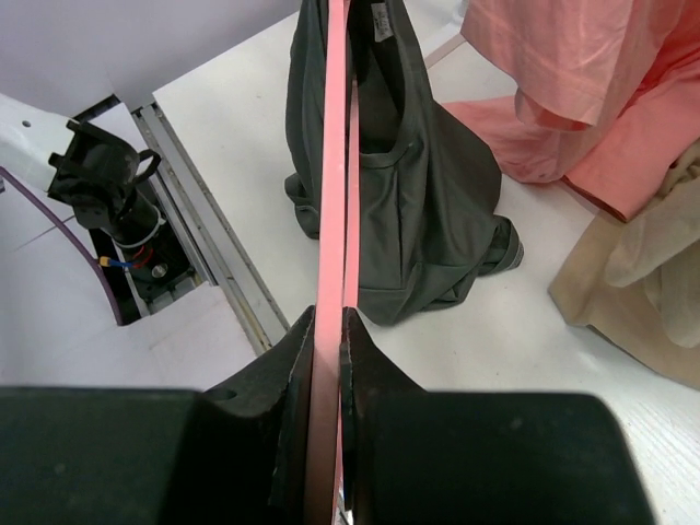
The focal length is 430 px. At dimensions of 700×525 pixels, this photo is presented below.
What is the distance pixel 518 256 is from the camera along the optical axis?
0.414 metres

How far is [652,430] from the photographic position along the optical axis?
1.095ft

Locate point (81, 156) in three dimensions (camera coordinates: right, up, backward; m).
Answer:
(-0.265, 0.110, -0.417)

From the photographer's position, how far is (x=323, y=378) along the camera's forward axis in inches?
4.06

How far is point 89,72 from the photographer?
0.669 m

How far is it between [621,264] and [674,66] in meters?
0.322

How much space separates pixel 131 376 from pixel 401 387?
0.453 m

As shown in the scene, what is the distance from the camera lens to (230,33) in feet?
2.435

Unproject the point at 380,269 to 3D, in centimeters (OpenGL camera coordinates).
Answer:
(2.6, -0.1, -37.4)

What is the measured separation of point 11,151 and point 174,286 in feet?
0.659

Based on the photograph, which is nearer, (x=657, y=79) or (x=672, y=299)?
(x=672, y=299)

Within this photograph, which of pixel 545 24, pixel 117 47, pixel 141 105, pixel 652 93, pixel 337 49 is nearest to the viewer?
pixel 337 49

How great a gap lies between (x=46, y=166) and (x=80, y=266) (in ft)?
0.619

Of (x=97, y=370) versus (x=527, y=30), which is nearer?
(x=527, y=30)

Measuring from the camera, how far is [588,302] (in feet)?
1.228

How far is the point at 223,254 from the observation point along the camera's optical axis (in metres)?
0.523

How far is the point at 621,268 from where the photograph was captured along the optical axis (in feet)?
0.860
